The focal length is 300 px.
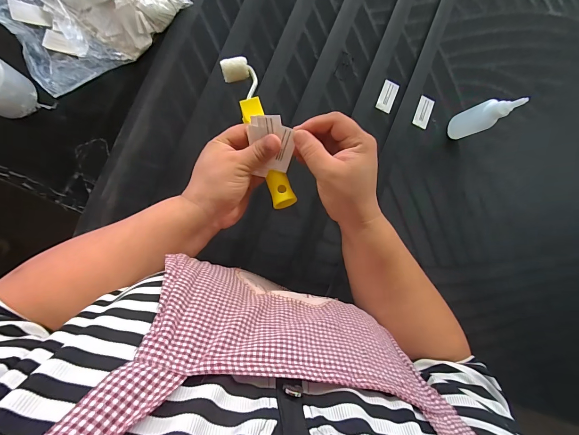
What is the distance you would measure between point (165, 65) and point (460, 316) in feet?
2.07

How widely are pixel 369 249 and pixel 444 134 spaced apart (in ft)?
1.06

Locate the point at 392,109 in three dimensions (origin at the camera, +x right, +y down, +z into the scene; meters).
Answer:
(0.170, -0.178, 0.488)

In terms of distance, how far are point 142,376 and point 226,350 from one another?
56 mm

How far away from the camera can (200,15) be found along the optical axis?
0.45m

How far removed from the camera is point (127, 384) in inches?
6.37

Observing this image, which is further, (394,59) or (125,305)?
(394,59)

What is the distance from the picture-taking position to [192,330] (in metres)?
0.21

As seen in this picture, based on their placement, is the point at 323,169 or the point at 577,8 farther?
the point at 577,8

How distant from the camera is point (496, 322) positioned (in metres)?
0.51

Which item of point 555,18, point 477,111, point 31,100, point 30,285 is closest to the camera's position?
point 30,285

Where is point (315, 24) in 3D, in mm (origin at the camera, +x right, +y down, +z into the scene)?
(42, -307, 472)

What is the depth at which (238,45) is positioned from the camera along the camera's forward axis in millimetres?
454

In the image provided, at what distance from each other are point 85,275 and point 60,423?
0.16m

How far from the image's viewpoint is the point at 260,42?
0.46 m

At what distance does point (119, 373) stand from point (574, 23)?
35.95 inches

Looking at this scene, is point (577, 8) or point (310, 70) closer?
point (310, 70)

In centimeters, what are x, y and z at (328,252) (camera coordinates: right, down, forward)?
(6.0, 5.4, 45.9)

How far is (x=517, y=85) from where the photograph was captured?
54.4 centimetres

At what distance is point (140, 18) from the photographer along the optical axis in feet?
1.34

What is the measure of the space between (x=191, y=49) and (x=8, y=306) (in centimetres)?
39.4

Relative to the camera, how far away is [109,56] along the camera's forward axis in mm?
397

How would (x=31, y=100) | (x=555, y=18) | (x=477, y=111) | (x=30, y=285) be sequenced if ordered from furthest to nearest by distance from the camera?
(x=555, y=18)
(x=477, y=111)
(x=31, y=100)
(x=30, y=285)
